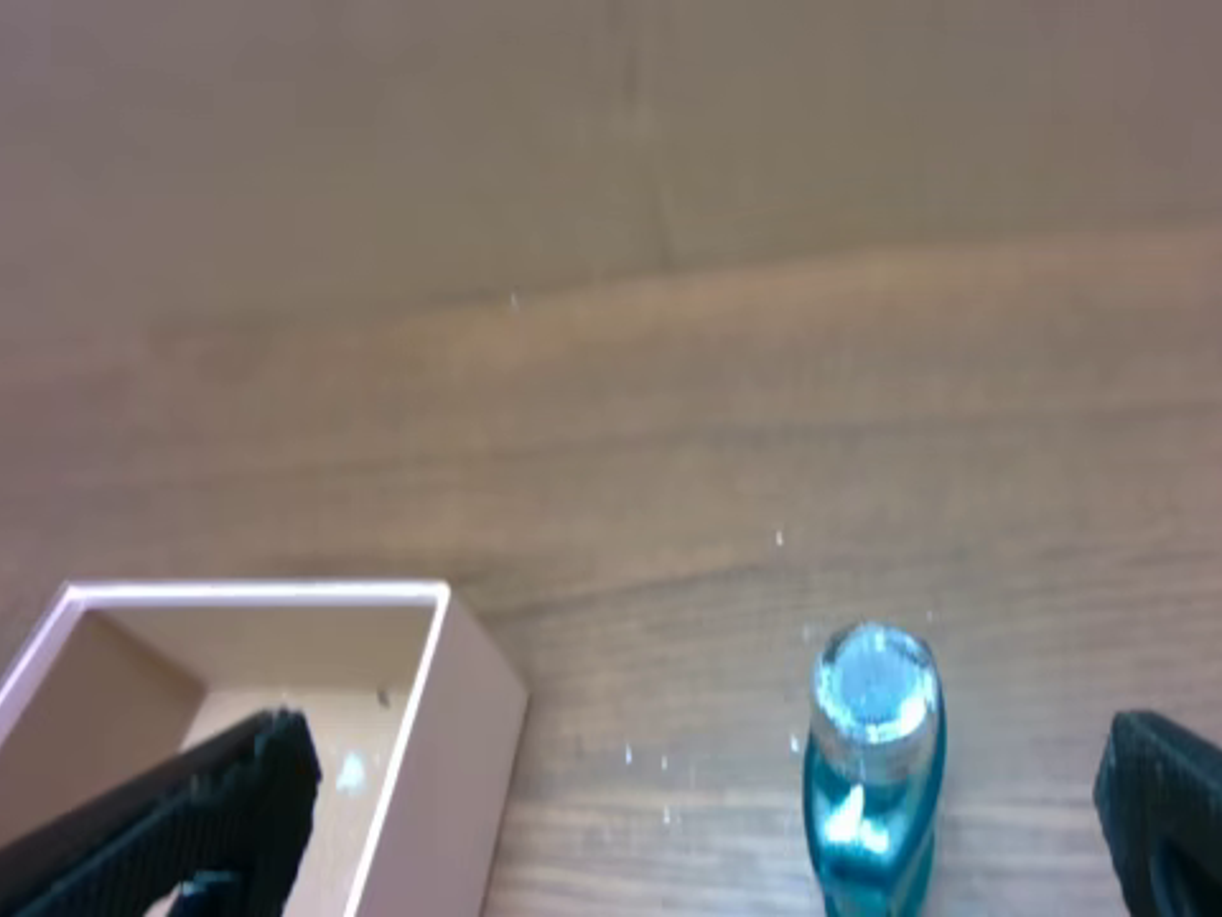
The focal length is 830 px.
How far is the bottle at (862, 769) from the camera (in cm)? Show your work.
Actual span: about 3.5 cm
Endpoints: (806, 764), (941, 778)
Apparent span = sqrt((941 - 806)^2 + (778 - 764)^2) = 136 px
Depth = focal length * actual span / apparent span = 830 * 3.5 / 136 = 21.4 cm
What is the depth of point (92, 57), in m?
0.494
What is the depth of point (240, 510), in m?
0.528
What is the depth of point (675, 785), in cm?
36.6
